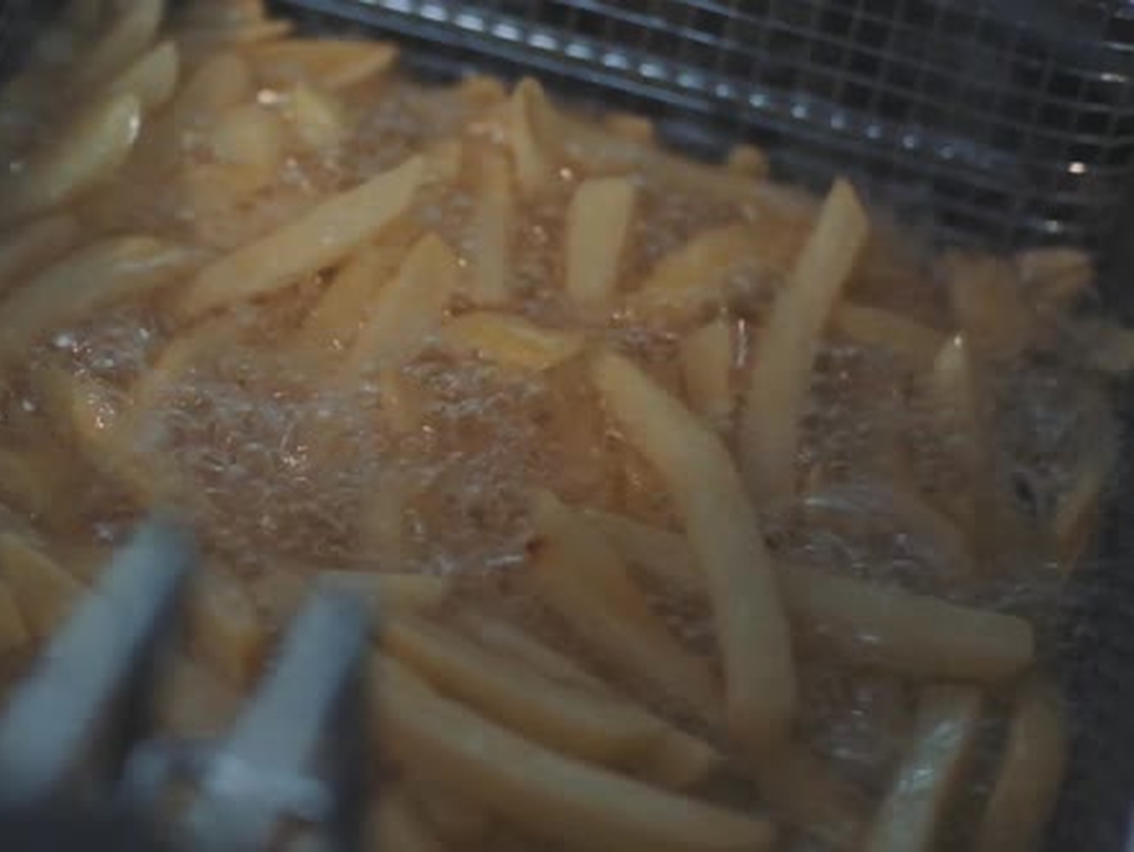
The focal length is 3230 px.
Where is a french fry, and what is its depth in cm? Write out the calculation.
Pixel: (858, 612)
Edge pixels: (591, 514), (1027, 663)
Span in the image = √((1027 - 591)² + (663 - 514)²) = 461 px
Physical span ≈ 8.0 cm
Depth = focal length × physical span / span in the image = 3230 × 8.0 / 461 = 56.1 cm
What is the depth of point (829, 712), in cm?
56.3
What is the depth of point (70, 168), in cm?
62.4
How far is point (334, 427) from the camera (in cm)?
59.2
